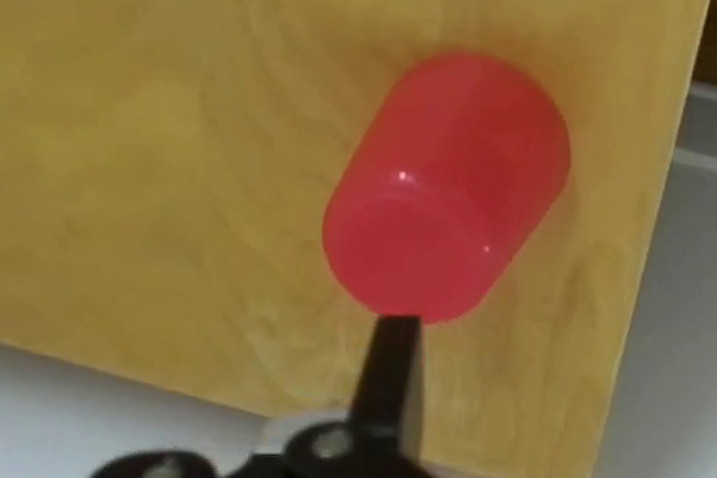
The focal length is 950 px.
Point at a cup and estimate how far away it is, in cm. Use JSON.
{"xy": [448, 184], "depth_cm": 28.8}
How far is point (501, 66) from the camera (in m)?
0.340
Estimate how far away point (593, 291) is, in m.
0.380
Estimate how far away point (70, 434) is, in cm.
53.7
